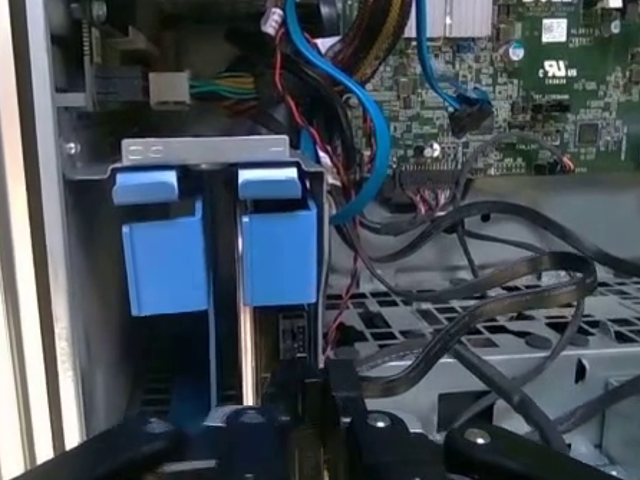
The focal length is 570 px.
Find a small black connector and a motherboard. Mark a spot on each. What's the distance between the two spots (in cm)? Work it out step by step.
Small black connector: at (472, 115), depth: about 28.8 cm
Motherboard: at (607, 75), depth: about 29.2 cm
Difference in the image plane: about 7.6 cm
Depth difference = 29.2 - 28.8 = 0.4 cm
Distance = sqrt(difference in the image plane^2 + depth difference^2) = sqrt(7.6^2 + 0.4^2) = 7.6 cm
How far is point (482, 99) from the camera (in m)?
0.286
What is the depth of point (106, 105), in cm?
16.6
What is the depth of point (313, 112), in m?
0.219
